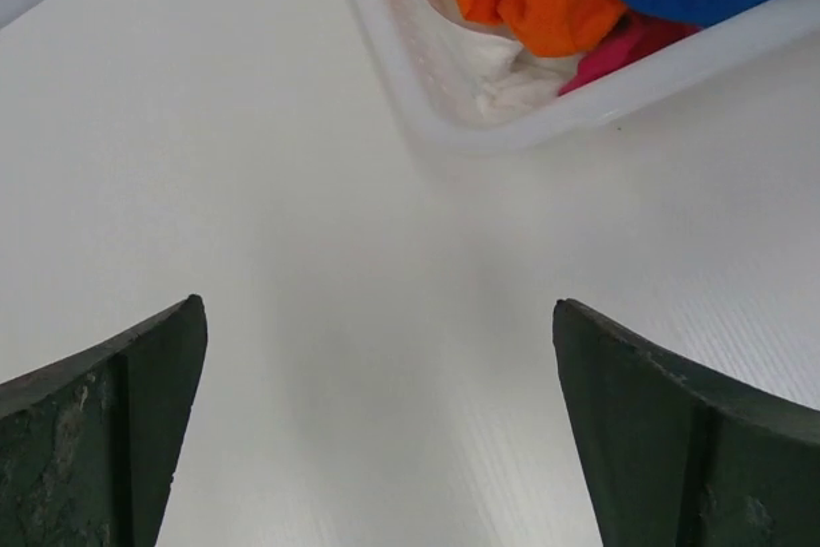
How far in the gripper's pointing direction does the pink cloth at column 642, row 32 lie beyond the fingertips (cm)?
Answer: 14.2 centimetres
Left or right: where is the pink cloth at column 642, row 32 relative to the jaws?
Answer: Right
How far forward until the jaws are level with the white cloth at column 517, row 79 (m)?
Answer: 0.164 metres
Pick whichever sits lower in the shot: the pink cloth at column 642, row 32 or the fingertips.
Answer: The fingertips
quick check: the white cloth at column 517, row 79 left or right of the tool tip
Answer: Right
